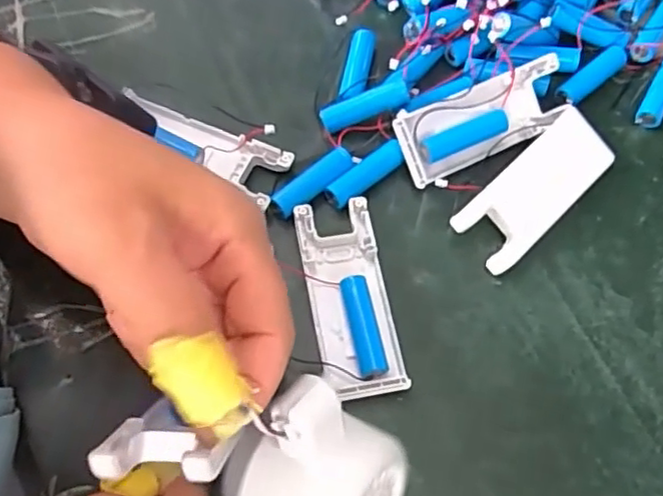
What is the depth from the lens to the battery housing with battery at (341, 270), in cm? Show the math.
Opposite edges: (306, 204), (348, 401)
True span across the line of sight ≈ 10.3 cm
Span in the image = √((348 - 306)² + (401 - 204)²) = 201 px
Focal length ≈ 640 px
Distance from the camera = focal length · true span / span in the image = 640 · 10.3 / 201 = 32.8 cm
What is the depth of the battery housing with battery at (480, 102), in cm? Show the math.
Opposite edges: (393, 130), (559, 66)
True span across the line of sight ≈ 10.0 cm
Span in the image = √((559 - 393)² + (130 - 66)²) = 178 px
Distance from the camera = focal length · true span / span in the image = 640 · 10.0 / 178 = 36.0 cm
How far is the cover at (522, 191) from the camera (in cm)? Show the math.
Opposite edges: (604, 142), (485, 265)
True span across the line of sight ≈ 9.4 cm
Span in the image = √((604 - 485)² + (265 - 142)²) = 171 px
Distance from the camera = focal length · true span / span in the image = 640 · 9.4 / 171 = 35.2 cm
